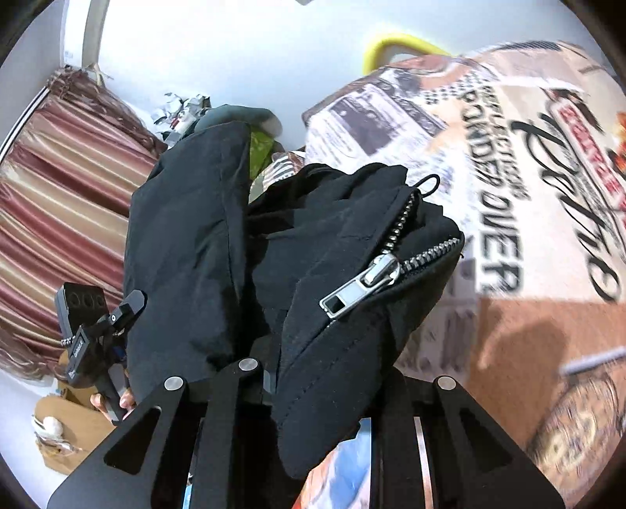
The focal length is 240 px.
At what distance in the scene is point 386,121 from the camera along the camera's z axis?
0.343 meters

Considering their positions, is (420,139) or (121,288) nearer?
(420,139)

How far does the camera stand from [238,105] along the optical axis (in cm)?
120.7

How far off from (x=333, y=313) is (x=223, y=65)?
1.556 metres

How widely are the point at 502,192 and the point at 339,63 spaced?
3.740 ft

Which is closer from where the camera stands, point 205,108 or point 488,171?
point 488,171

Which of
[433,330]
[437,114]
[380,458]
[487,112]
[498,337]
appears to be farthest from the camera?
[437,114]

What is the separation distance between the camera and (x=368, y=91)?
36.2cm

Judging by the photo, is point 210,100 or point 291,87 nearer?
point 291,87

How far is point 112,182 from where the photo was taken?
1.238 m

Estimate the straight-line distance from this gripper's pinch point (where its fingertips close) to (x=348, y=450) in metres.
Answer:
0.179

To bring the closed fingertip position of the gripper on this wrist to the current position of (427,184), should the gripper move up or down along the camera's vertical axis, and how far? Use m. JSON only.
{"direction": "up", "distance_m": 0.130}

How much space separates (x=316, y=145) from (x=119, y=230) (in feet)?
5.106

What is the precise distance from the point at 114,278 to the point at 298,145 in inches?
63.47

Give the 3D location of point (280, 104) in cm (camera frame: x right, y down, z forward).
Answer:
(-15.2, -94.3, 126.4)

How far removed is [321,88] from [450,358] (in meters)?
1.369

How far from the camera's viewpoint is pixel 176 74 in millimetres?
1084

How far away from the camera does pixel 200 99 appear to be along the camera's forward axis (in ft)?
4.190

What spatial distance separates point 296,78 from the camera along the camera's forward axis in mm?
1050

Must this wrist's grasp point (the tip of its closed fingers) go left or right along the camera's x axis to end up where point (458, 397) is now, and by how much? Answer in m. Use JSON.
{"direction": "right", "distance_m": 0.049}

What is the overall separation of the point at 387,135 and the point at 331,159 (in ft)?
0.344

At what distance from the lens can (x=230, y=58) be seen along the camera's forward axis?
962mm

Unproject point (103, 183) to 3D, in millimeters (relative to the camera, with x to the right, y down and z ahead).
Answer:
(-1423, -529, 1194)

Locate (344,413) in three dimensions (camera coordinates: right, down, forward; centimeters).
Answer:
(1.1, 4.4, 5.8)

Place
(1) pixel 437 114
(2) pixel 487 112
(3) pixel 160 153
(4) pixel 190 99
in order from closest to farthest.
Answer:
1. (2) pixel 487 112
2. (1) pixel 437 114
3. (4) pixel 190 99
4. (3) pixel 160 153

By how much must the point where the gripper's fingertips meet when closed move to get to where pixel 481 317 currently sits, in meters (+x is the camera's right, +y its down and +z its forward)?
(0.142, 0.012, 0.025)

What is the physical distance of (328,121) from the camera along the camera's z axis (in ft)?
1.318
